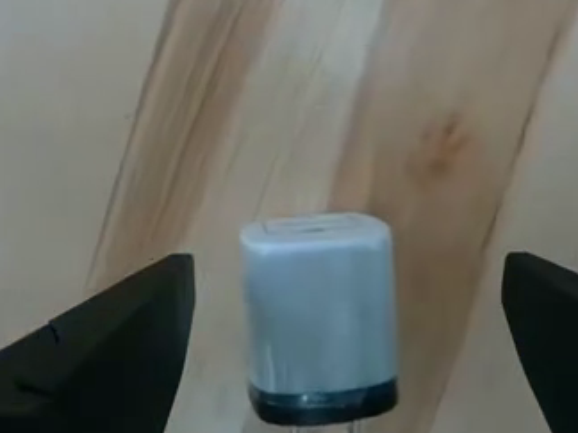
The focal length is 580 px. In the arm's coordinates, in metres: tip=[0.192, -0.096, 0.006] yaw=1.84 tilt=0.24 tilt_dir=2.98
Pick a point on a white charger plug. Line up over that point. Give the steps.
White charger plug: at (320, 314)
Where the gripper would land: (354, 273)
Error right in the picture ≈ -0.008 m
Error up in the picture ≈ -0.004 m
Picture right, in the arm's axes = (cos(yaw), sin(yaw)) = (cos(1.84), sin(1.84)) = (-0.266, 0.964)
Picture up, in the arm's axes = (-sin(yaw), cos(yaw)) = (-0.964, -0.266)
Move = error right * picture right + error up * picture up = -0.008 * (-0.266, 0.964) + (-0.004) * (-0.964, -0.266) = (0.006, -0.007) m
New position = tip + move = (0.192, -0.096) + (0.006, -0.007) = (0.198, -0.103) m
Length of the move = sqrt(0.006^2 + (-0.007)^2) = 0.009 m
Already lined up (within 0.02 m)? 0.009 < 0.02, so yes
